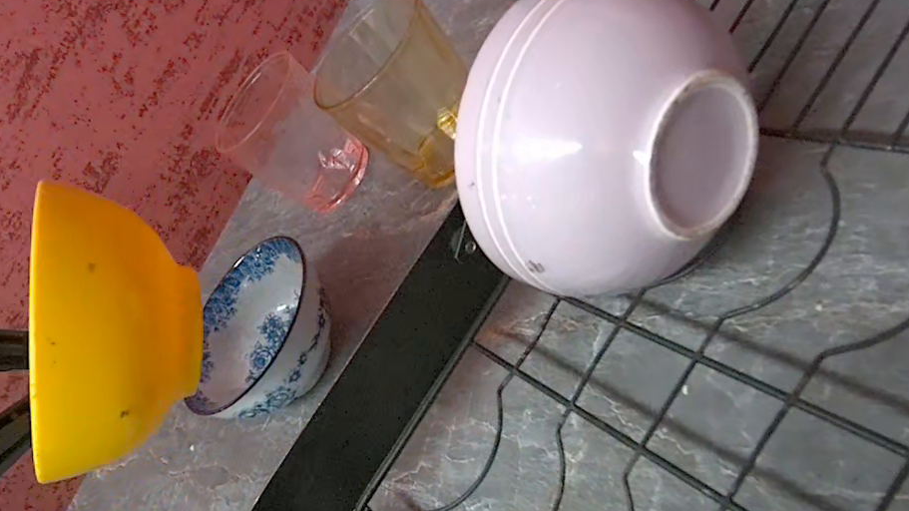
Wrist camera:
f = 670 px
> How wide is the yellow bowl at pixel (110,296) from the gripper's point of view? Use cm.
6.4 cm.
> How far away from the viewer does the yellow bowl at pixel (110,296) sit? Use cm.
24.6 cm.
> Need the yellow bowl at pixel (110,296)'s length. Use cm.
9.5 cm.
